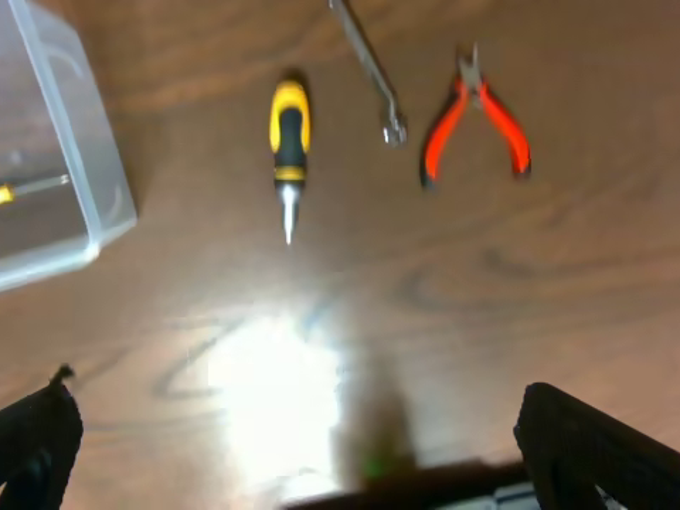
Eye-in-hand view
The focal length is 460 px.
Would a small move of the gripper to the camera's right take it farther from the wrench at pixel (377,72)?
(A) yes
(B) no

B

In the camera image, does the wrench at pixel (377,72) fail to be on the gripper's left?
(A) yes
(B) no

A

